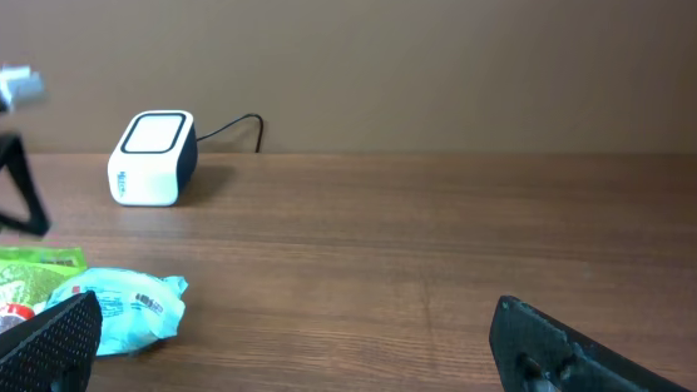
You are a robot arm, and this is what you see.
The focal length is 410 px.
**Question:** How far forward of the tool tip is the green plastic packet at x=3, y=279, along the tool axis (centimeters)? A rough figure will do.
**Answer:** Around 19 centimeters to go.

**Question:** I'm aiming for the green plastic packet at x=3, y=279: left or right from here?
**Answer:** Easy: left.

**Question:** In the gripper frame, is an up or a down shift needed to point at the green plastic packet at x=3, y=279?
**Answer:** Move down.

